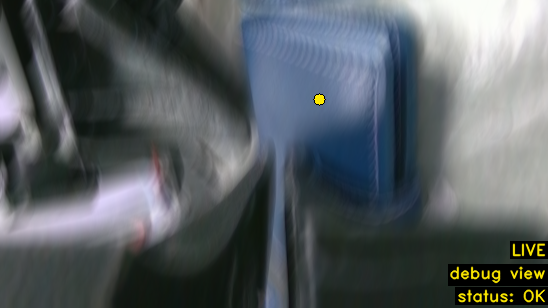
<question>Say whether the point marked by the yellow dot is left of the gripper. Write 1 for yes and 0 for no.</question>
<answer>0</answer>
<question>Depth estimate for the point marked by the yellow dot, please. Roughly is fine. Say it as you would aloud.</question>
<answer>Thirteen centimetres.</answer>
